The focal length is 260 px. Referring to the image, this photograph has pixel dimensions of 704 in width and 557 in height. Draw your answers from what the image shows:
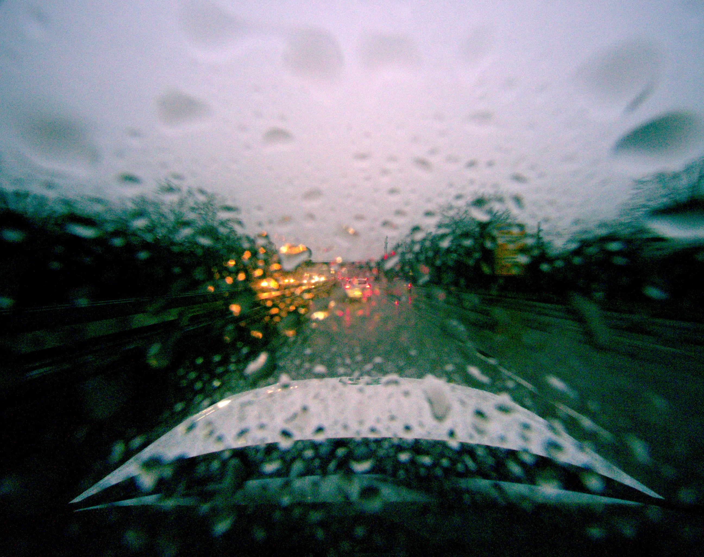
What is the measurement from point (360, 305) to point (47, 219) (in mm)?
22735

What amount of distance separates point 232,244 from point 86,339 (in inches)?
1859

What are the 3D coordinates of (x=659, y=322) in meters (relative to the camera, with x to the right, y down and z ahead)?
(9.25, 1.39, 8.05)

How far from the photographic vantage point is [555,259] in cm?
2028

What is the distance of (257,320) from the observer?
8.34m

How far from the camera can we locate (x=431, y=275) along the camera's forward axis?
4942 centimetres

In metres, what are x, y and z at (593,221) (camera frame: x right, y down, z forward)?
(16.94, -3.89, 18.87)

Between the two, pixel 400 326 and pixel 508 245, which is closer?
pixel 400 326

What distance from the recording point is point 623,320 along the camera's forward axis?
840cm

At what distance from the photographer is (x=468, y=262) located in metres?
22.4

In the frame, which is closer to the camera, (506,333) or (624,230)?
(624,230)

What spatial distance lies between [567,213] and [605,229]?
9.08ft

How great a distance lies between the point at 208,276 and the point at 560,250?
41189 mm

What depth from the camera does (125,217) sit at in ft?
83.3

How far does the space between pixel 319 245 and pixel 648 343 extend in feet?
153

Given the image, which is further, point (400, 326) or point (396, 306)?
point (396, 306)

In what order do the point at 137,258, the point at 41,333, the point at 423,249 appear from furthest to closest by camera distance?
the point at 423,249, the point at 137,258, the point at 41,333

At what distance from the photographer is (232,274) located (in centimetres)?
4398

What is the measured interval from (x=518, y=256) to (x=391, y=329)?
18.5 m

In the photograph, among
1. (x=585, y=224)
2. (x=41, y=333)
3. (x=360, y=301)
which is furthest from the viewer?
(x=585, y=224)

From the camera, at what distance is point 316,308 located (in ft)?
41.5

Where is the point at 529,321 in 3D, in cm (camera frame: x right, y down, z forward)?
(1372, 351, 2097)

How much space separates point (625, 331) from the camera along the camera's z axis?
704 cm
